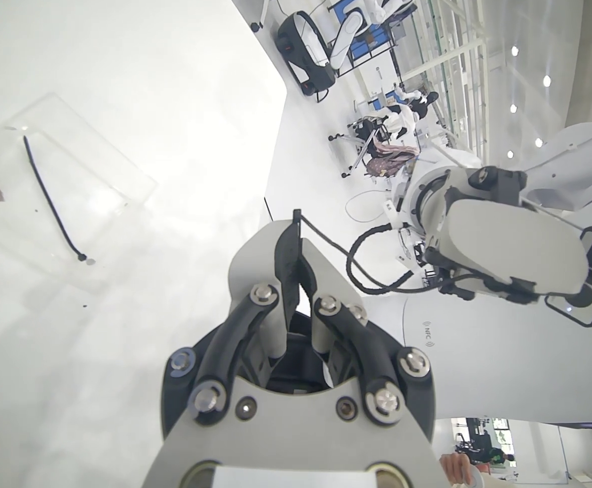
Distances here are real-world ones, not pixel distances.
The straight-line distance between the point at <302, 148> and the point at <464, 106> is 4.8m.
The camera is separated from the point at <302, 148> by 2.3m.
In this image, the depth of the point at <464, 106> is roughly 4.9m.
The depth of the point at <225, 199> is 0.3m.
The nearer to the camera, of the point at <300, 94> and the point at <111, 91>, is the point at <111, 91>.
